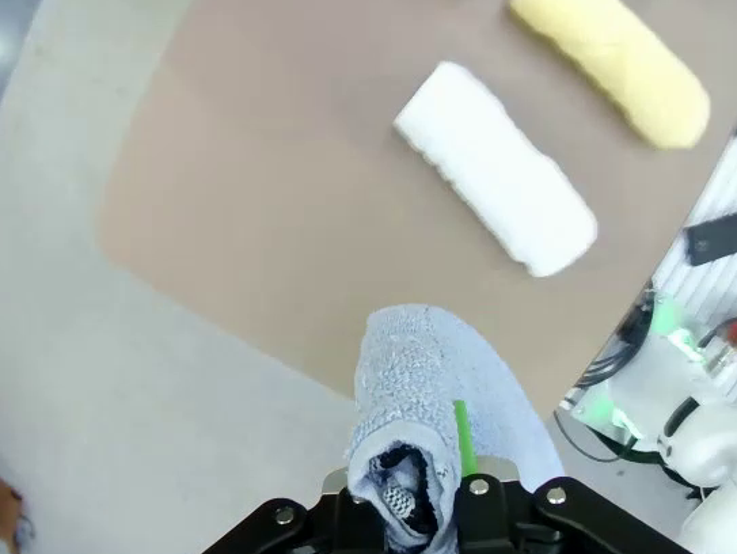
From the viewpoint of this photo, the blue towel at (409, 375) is 14cm away.
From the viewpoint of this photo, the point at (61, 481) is 176cm away.
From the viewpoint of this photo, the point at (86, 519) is 181cm away.
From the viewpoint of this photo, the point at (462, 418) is 13cm away.
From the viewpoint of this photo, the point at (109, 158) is 137cm away.
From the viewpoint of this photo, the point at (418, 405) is 12cm away.
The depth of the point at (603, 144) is 47cm.
